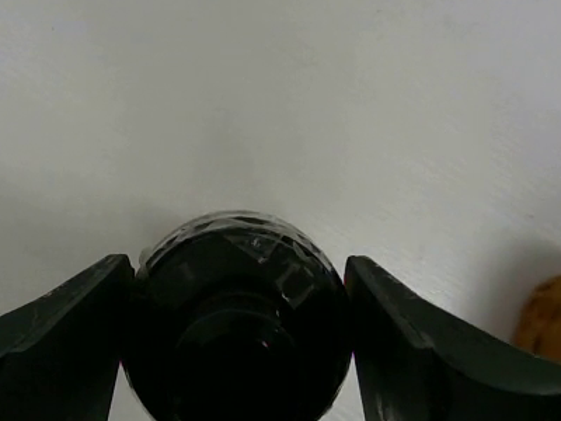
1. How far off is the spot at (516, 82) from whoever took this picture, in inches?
Roughly 12.1 inches
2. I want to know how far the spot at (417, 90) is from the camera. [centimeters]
Roughly 30.1 centimeters
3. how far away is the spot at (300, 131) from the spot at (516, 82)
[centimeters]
Roughly 12.6 centimeters
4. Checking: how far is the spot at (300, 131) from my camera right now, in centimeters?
Roughly 29.0 centimeters
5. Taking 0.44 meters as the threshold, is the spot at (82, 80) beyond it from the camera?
No
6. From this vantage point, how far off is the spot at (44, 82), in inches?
Roughly 10.9 inches
